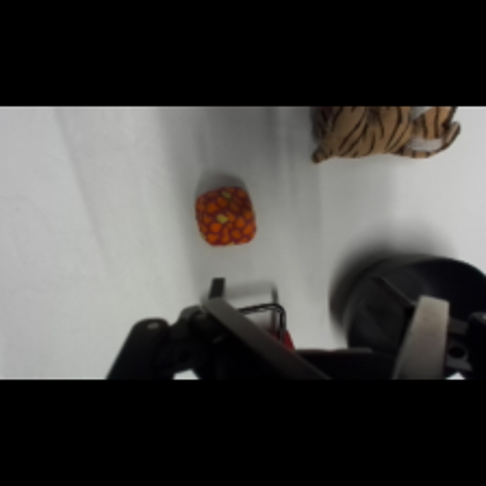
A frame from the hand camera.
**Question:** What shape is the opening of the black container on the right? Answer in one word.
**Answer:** Round

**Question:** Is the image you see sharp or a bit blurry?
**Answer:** A bit blurry

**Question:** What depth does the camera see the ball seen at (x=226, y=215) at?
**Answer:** ~25.8 cm.

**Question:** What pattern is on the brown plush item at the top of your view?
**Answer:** Dark tiger-like stripes

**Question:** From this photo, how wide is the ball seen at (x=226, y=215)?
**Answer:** ~6.0 cm.

